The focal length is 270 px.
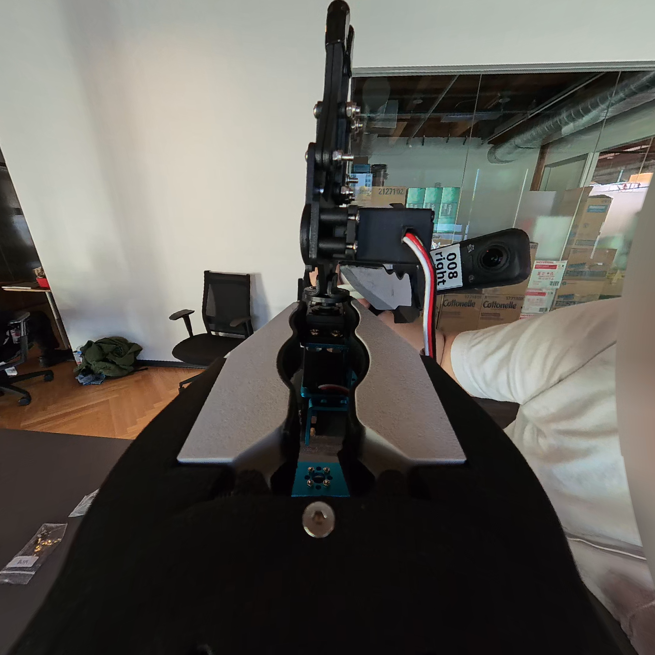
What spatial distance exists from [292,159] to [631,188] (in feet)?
8.40

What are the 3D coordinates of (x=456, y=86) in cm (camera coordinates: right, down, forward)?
(113.2, -210.4, 240.3)

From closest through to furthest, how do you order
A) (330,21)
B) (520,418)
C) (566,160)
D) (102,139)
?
(330,21) → (520,418) → (102,139) → (566,160)

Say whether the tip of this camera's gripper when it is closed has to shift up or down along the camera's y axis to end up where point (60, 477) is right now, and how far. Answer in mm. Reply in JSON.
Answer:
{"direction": "down", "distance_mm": 250}

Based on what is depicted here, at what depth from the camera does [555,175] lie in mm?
3063

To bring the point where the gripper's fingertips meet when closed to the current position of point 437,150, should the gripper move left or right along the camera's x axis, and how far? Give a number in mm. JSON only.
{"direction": "right", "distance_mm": 1101}

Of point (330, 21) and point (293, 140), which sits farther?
point (293, 140)

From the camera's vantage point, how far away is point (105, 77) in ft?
6.51

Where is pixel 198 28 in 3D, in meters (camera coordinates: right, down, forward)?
(-0.864, -2.008, 1.843)

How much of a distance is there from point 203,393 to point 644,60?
313.7cm

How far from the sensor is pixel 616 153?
2781 mm

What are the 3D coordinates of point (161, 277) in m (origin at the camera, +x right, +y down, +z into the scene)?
(-1.515, -0.456, 2.508)

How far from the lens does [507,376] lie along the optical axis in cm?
36.9

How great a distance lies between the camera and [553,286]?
7.717ft

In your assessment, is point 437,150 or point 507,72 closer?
point 507,72

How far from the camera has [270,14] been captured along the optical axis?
178.9 cm

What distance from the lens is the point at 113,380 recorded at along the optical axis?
2633 millimetres

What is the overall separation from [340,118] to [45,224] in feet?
11.50

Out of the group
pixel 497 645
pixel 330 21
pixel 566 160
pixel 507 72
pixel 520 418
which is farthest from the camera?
pixel 566 160

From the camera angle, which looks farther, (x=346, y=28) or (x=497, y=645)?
(x=346, y=28)

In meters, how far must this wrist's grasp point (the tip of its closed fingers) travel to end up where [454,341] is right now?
0.35

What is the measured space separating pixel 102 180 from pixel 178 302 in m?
1.12

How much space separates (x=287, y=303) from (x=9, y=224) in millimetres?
5081

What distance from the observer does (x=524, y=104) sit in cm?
301.2

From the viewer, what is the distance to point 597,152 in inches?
113.45

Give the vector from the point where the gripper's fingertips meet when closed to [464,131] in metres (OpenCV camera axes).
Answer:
(1.436, -2.034, 2.720)

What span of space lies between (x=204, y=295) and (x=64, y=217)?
1352 mm
